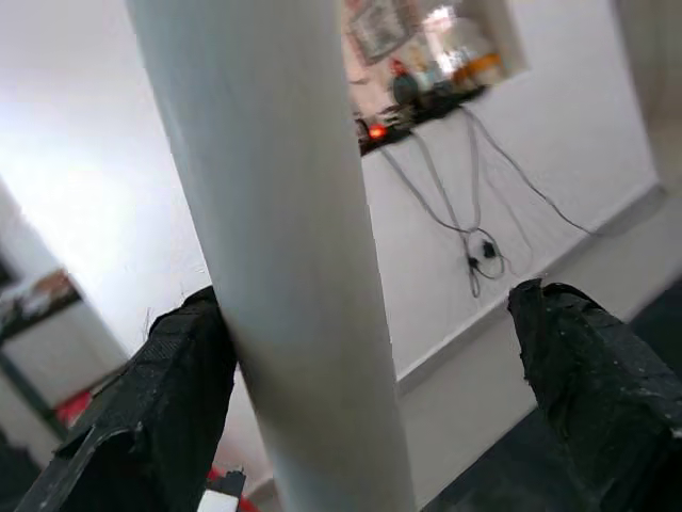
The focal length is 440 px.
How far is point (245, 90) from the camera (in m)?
0.064
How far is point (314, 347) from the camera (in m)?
0.079
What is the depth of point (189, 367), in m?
0.073
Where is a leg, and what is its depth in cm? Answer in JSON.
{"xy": [277, 268], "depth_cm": 7.4}
